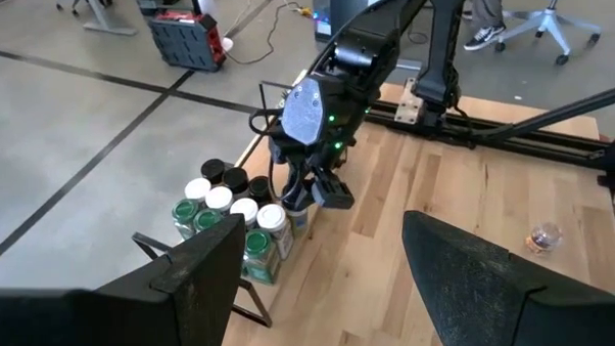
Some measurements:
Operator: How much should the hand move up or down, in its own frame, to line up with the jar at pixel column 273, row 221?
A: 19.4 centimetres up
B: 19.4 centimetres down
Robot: B
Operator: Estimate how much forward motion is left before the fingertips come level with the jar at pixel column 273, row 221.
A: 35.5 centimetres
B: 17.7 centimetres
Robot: A
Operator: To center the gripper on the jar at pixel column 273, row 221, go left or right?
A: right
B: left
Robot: B
